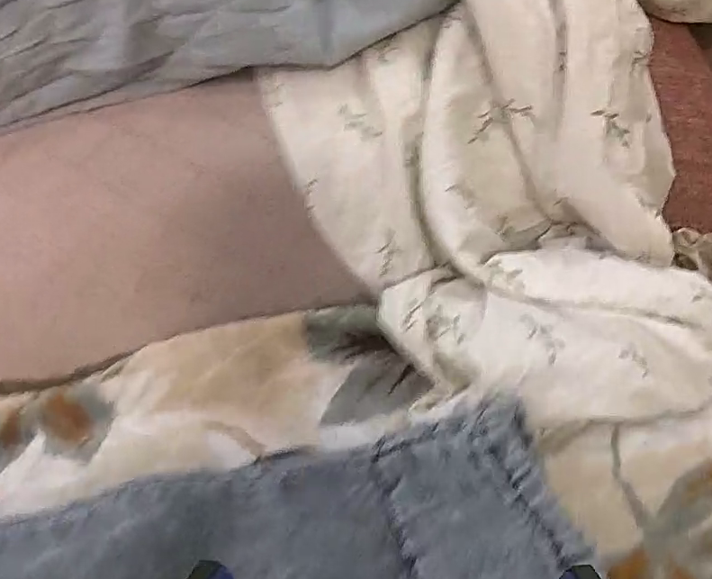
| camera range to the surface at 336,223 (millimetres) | 302 |
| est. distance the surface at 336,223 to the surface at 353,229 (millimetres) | 10 |
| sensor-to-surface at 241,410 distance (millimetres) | 288 |
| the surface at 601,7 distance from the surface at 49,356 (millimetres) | 379 |
